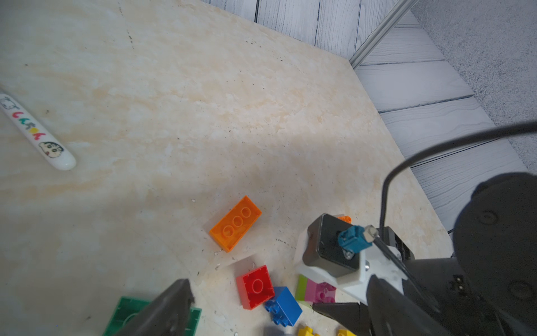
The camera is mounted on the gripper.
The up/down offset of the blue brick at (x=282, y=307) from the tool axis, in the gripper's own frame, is 0.114 meters down.
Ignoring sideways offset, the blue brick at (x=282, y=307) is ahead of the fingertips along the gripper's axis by 0.056 meters.
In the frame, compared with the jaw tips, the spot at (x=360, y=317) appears lower.
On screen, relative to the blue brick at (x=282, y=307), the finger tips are higher.
